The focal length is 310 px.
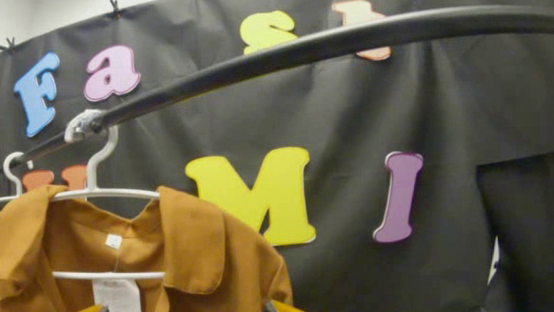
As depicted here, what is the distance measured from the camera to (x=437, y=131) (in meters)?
0.993

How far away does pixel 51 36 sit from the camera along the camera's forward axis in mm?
904

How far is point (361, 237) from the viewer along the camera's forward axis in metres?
0.873

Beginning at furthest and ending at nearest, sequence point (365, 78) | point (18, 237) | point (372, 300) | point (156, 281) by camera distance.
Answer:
point (365, 78), point (372, 300), point (156, 281), point (18, 237)

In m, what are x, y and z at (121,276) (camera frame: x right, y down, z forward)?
(-0.144, 0.131, 0.244)

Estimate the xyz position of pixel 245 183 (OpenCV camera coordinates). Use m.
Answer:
(-0.089, 0.088, 0.863)

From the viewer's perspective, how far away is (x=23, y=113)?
810 mm

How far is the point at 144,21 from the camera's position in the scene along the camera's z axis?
98.6cm

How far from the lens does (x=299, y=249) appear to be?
0.839 metres

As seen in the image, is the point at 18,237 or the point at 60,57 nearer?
the point at 18,237

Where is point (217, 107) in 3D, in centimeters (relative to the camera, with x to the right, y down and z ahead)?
(-17.6, -17.0, 91.7)

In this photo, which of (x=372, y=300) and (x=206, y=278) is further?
(x=372, y=300)

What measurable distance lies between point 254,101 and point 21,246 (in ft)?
2.692

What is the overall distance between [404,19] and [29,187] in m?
1.100

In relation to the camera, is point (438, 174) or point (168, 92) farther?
point (438, 174)

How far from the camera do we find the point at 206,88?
201mm

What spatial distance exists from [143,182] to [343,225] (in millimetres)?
602

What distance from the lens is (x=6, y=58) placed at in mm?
843

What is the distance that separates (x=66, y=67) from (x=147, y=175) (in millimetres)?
582

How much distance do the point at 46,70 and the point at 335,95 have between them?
103.7cm

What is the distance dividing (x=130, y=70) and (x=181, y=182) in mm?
478

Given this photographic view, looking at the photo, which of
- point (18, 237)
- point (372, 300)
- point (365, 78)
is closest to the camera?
point (18, 237)

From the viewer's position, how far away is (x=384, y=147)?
945 mm
